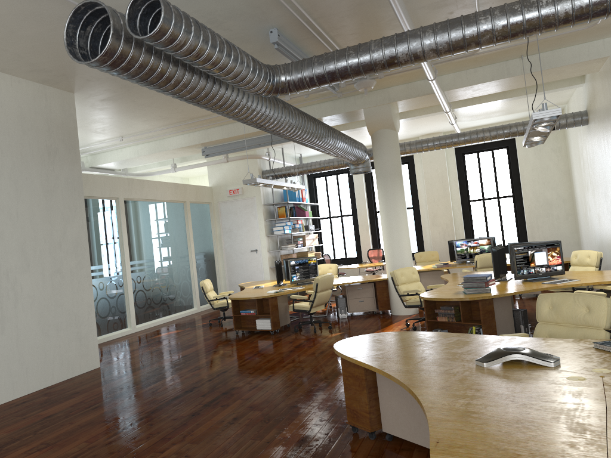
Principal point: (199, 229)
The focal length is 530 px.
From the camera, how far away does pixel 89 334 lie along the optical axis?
27.3 ft

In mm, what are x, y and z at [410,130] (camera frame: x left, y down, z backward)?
(-5968, -2801, -15007)

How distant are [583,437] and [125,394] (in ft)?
17.0

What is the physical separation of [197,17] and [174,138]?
6.42m

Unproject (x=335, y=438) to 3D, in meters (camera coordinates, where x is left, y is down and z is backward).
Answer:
(-1.15, 1.79, -4.51)

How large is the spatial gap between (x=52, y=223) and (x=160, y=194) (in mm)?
5629

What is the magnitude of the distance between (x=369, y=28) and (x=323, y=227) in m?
16.9

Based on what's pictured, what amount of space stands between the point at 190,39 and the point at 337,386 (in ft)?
13.5

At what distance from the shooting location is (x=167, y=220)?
44.6 ft

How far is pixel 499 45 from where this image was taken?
836 cm

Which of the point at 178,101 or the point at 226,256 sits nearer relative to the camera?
the point at 178,101

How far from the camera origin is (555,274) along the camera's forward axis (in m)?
7.84

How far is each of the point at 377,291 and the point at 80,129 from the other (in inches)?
275

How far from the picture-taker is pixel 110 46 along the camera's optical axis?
4.25 m

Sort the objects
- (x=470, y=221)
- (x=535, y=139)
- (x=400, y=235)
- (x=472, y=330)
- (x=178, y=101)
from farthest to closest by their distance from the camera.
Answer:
(x=470, y=221) > (x=400, y=235) > (x=178, y=101) > (x=535, y=139) > (x=472, y=330)

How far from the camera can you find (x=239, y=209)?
607 inches

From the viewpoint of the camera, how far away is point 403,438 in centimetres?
417

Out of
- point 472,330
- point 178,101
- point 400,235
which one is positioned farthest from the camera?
point 400,235

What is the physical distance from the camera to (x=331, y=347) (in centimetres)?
816

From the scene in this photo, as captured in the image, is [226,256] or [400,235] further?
[226,256]

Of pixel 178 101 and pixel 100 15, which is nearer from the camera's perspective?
pixel 100 15

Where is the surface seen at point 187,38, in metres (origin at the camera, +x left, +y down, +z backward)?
(0.10, -1.55, -4.31)

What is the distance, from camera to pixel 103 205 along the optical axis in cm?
1146
